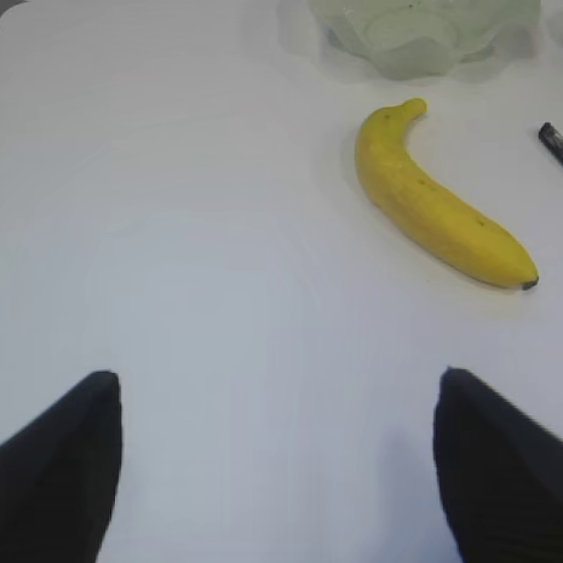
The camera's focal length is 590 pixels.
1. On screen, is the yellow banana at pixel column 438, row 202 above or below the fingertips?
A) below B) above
B)
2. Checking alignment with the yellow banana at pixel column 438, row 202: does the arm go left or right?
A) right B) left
A)
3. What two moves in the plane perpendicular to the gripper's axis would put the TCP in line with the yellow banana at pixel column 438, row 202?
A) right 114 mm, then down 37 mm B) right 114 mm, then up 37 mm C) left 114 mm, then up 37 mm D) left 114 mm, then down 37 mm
A)
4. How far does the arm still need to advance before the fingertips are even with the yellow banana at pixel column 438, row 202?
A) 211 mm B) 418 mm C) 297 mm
C)
